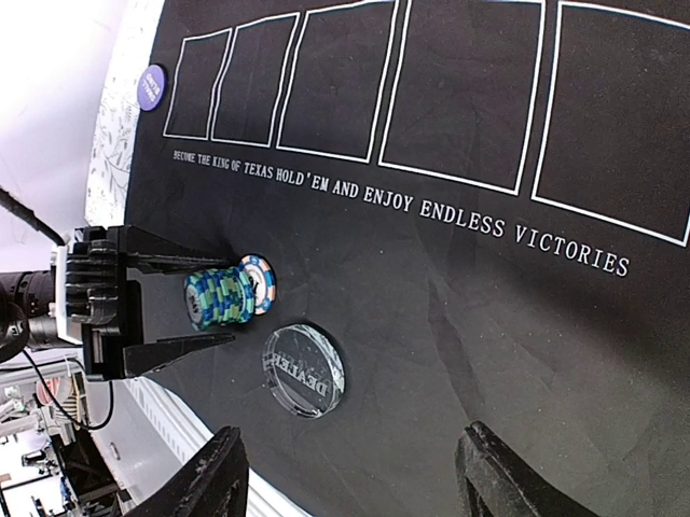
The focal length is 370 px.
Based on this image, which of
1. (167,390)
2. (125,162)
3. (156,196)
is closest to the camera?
(156,196)

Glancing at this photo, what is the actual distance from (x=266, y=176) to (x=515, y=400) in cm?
19.2

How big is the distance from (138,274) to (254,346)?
188mm

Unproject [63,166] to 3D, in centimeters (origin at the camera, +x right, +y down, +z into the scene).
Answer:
(-49.1, -15.5, 49.1)

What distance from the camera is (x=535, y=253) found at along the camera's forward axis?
14.1cm

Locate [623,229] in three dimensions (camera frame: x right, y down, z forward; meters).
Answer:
(0.110, -0.010, 0.118)

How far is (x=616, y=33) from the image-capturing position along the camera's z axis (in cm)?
10.7

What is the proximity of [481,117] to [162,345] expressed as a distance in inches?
8.58

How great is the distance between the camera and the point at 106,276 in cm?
13.7

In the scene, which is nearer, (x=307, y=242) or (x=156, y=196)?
(x=307, y=242)

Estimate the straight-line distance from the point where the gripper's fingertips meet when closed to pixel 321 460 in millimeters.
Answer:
155

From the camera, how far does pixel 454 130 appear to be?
0.157m

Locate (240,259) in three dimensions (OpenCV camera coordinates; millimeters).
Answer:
(-74, 2, 250)

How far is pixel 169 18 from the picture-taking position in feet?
0.966

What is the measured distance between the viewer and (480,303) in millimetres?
156

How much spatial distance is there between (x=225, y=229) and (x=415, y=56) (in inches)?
6.89

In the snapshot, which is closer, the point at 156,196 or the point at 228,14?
the point at 228,14

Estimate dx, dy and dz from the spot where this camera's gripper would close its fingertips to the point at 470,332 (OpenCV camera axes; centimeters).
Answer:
(5.5, -1.7, 6.6)

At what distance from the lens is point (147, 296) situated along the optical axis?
0.344 meters

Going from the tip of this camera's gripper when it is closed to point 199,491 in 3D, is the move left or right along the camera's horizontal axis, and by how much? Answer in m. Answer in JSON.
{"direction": "left", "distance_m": 0.032}

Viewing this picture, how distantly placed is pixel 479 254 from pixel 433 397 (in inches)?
2.97

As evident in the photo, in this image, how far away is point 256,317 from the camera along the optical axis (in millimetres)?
245

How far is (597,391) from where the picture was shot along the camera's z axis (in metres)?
0.125

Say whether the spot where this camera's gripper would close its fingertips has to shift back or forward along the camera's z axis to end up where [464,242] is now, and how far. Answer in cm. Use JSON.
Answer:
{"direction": "forward", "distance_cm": 6.6}

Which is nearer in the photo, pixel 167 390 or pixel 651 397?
pixel 651 397

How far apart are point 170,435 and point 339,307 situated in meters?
0.317

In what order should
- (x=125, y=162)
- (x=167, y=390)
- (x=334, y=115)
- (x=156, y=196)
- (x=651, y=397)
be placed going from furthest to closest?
1. (x=125, y=162)
2. (x=167, y=390)
3. (x=156, y=196)
4. (x=334, y=115)
5. (x=651, y=397)
